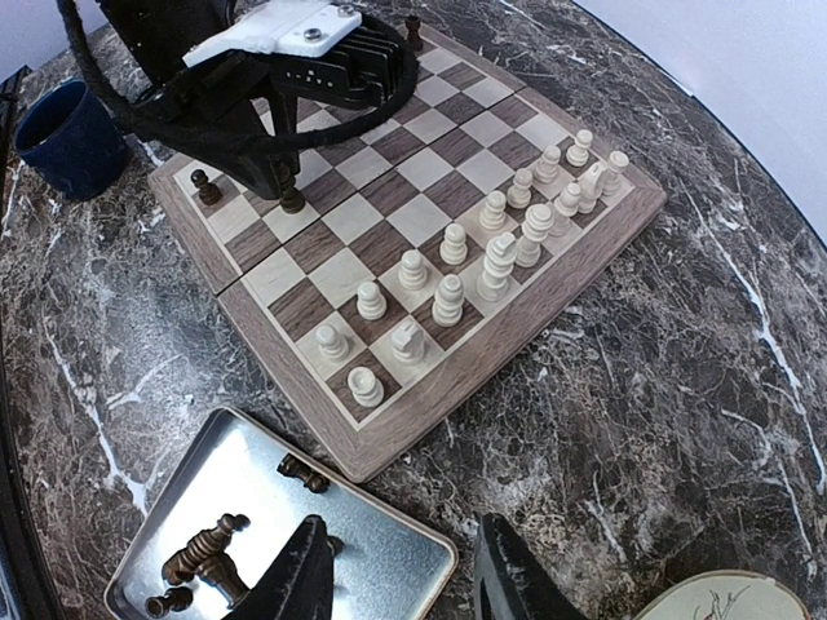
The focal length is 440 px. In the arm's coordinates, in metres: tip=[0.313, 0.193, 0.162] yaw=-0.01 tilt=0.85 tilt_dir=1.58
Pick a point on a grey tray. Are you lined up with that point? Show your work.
Grey tray: pixel (394, 565)
Where the gripper would land if lowered straight down: (411, 509)
Offset right in the picture ≈ -0.009 m
Offset up in the picture ≈ -0.033 m
Picture right, in the arm's axes = (cos(yaw), sin(yaw)) = (cos(-0.01), sin(-0.01)) = (1.000, -0.010)
Picture up, in the arm's axes = (-sin(yaw), cos(yaw)) = (0.010, 1.000)
Move = offset right × picture right + offset up × picture up = -0.009 × (1.000, -0.010) + (-0.033) × (0.010, 1.000) = (-0.009, -0.033) m
New position = tip + move = (0.313, 0.193) + (-0.009, -0.033) = (0.304, 0.160) m
Distance to move = √((-0.009)² + (-0.033)²) = 0.034 m
Lined up (within 0.02 m)? 0.034 ≥ 0.02, so no
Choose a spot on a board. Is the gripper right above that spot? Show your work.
Board: pixel (385, 190)
Where the gripper would land if lowered straight down: (411, 509)
Offset right in the picture ≈ -0.014 m
Offset up in the picture ≈ 0.196 m
Picture right, in the arm's axes = (cos(yaw), sin(yaw)) = (cos(-0.01), sin(-0.01)) = (1.000, -0.010)
Picture up, in the arm's axes = (-sin(yaw), cos(yaw)) = (0.010, 1.000)
Move = offset right × picture right + offset up × picture up = -0.014 × (1.000, -0.010) + 0.196 × (0.010, 1.000) = (-0.012, 0.196) m
New position = tip + move = (0.313, 0.193) + (-0.012, 0.196) = (0.301, 0.389) m
Distance to move = √((-0.012)² + 0.196²) = 0.196 m
Lined up (within 0.02 m)? 0.196 ≥ 0.02, so no
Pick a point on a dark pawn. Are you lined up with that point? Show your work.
Dark pawn: pixel (208, 190)
Where the gripper would land if lowered straight down: (411, 509)
Offset right in the picture ≈ -0.138 m
Offset up in the picture ≈ 0.201 m
Picture right, in the arm's axes = (cos(yaw), sin(yaw)) = (cos(-0.01), sin(-0.01)) = (1.000, -0.010)
Picture up, in the arm's axes = (-sin(yaw), cos(yaw)) = (0.010, 1.000)
Move = offset right × picture right + offset up × picture up = -0.138 × (1.000, -0.010) + 0.201 × (0.010, 1.000) = (-0.136, 0.202) m
New position = tip + move = (0.313, 0.193) + (-0.136, 0.202) = (0.177, 0.395) m
Distance to move = √((-0.136)² + 0.202²) = 0.244 m
Lined up (within 0.02 m)? 0.244 ≥ 0.02, so no
